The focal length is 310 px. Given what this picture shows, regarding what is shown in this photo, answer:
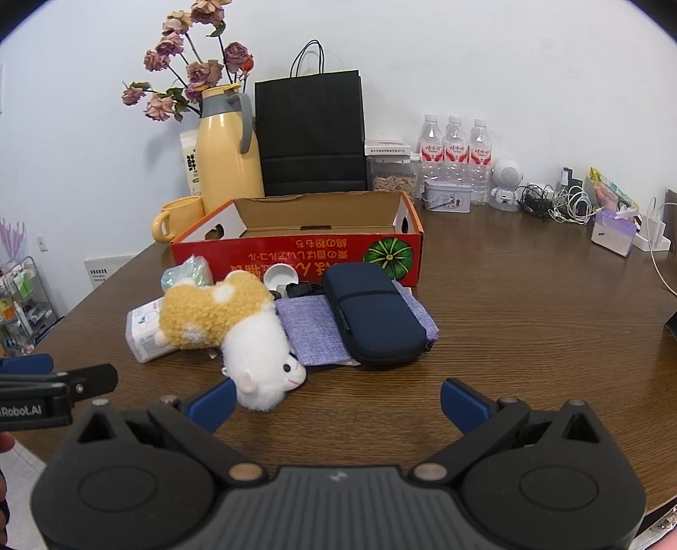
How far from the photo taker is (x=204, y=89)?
511mm

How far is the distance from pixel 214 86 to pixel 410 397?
0.711 m

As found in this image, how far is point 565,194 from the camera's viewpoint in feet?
2.098

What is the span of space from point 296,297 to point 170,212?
0.425 meters

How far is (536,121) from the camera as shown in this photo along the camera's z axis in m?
0.611

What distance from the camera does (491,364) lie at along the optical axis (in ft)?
0.860

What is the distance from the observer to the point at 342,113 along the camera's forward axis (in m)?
0.601

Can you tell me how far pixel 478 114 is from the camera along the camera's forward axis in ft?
2.107

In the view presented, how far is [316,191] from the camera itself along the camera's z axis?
709 millimetres

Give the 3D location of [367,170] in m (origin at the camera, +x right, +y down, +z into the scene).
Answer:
(0.064, -0.313, 0.679)

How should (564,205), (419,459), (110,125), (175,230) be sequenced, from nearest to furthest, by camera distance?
1. (419,459)
2. (175,230)
3. (564,205)
4. (110,125)

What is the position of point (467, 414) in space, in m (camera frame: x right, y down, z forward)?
(0.047, 0.040, 0.105)

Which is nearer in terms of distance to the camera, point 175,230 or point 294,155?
point 175,230

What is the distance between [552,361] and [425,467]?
27.4 cm

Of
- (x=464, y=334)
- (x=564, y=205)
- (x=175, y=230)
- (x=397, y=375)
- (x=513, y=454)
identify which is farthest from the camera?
(x=564, y=205)

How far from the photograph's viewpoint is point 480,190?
0.711 metres

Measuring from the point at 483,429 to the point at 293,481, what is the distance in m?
0.049

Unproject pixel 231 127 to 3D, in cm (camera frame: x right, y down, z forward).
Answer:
(-21.6, -35.6, 53.0)

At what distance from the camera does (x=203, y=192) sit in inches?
23.61

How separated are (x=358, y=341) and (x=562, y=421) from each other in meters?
0.192

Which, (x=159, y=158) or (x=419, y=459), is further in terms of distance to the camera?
(x=159, y=158)

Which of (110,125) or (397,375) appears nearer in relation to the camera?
(397,375)

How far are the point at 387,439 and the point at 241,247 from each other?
28.0cm
